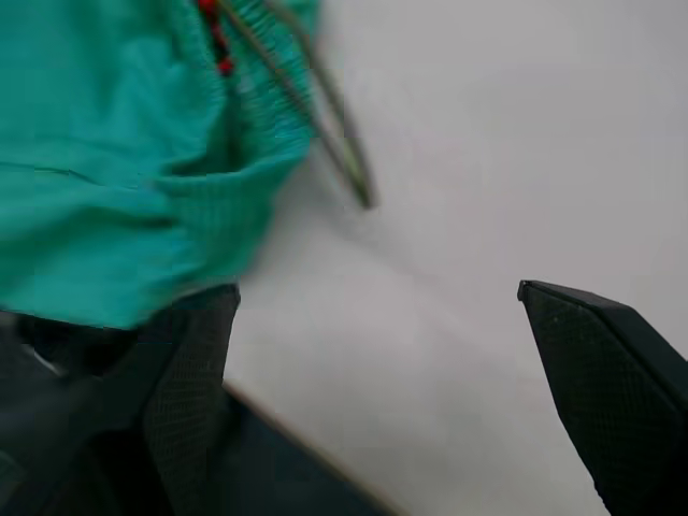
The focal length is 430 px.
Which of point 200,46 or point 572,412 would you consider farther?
point 200,46

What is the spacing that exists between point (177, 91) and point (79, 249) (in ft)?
0.255

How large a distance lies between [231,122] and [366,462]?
0.146 meters

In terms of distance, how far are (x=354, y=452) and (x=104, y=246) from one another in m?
0.127

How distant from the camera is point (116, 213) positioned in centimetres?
16.7

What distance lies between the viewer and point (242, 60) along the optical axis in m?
0.175

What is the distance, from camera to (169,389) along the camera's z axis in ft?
0.206

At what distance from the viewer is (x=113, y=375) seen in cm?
6.2

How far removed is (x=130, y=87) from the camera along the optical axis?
7.27 inches

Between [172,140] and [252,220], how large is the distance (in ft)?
0.171

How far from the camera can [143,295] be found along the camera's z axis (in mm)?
159

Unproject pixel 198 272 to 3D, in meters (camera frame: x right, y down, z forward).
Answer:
(-0.053, 0.006, 0.161)

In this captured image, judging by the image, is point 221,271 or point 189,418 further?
point 221,271

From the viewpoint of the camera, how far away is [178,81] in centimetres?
18.1

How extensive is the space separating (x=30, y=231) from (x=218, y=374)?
0.434 feet

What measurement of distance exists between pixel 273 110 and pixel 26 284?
12.2 centimetres

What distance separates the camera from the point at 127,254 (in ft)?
0.550

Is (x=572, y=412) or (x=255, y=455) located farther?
(x=255, y=455)

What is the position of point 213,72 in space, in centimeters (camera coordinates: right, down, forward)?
(-5.2, -7.7, 17.5)

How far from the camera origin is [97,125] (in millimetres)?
184

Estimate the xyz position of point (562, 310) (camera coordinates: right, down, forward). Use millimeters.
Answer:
(45, 11, 84)
